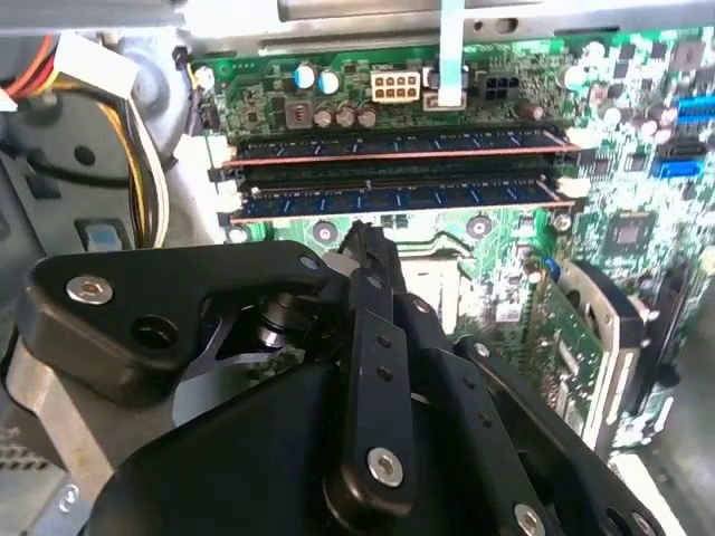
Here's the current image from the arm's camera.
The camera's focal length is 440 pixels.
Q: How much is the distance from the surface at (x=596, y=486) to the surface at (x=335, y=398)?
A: 2.0 inches
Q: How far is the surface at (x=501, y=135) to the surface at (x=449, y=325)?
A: 4.1 inches
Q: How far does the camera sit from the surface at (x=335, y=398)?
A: 3.1 inches
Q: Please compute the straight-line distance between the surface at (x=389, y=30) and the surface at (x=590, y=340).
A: 5.8 inches
